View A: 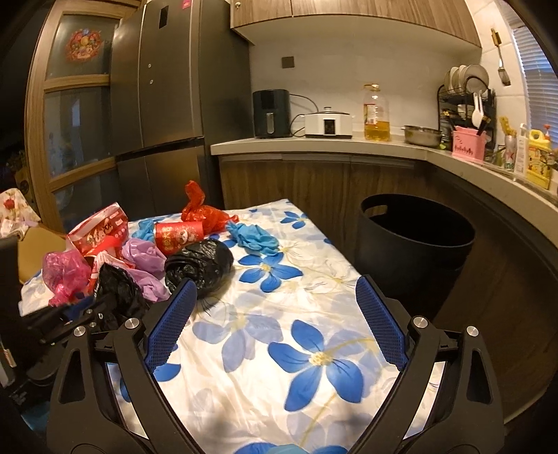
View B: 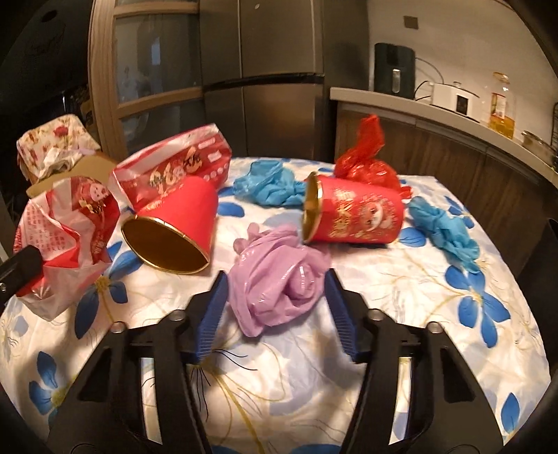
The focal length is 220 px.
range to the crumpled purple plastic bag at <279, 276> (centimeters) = 11.7
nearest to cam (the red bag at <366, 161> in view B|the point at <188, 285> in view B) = point at <188, 285> in view B
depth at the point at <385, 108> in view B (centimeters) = 60.8
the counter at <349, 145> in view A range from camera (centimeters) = 77.4
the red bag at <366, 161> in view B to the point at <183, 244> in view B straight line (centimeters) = 21.4
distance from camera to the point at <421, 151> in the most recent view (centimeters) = 59.7
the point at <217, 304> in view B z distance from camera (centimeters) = 9.7
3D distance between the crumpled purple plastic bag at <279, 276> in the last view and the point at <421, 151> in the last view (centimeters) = 75.8
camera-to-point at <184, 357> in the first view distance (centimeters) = 17.7
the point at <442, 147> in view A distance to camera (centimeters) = 98.3
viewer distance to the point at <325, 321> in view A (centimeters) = 21.5
